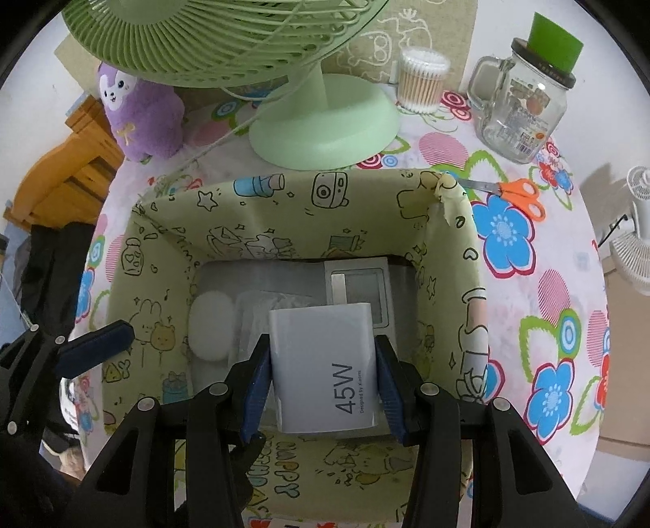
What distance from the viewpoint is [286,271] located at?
0.190m

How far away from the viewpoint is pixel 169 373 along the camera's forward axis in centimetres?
14.8

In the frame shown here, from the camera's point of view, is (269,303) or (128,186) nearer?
(269,303)

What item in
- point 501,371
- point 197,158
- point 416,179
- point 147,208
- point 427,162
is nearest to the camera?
point 416,179

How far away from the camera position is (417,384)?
0.264ft

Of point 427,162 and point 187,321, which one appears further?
point 427,162

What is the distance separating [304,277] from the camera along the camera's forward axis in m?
0.188

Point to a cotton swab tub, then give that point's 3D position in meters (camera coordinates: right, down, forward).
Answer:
(422, 81), at (0.107, -0.212, 0.192)

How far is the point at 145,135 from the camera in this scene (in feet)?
0.728

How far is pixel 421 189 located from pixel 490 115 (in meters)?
0.205

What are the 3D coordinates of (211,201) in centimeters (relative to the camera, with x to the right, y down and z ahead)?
(-5.9, -4.0, 11.8)

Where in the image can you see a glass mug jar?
[524, 106]

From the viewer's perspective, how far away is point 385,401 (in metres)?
0.087

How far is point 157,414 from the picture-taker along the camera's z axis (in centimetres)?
5.9

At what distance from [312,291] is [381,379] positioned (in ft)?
0.332

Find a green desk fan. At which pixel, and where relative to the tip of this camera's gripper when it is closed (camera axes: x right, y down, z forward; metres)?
[320,121], offset (-0.004, -0.194, 0.088)

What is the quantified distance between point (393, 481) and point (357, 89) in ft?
1.126

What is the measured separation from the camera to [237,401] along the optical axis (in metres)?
0.071

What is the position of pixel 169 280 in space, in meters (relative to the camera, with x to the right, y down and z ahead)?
(-0.110, 0.002, 0.155)

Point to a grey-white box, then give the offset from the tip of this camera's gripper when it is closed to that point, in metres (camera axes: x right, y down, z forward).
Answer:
(361, 280), offset (0.024, -0.035, 0.034)

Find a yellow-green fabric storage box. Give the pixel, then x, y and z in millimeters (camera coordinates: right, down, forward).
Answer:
[284, 211], at (-20, -34, 125)

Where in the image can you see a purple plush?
[137,109]

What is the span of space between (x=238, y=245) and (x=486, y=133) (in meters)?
0.281
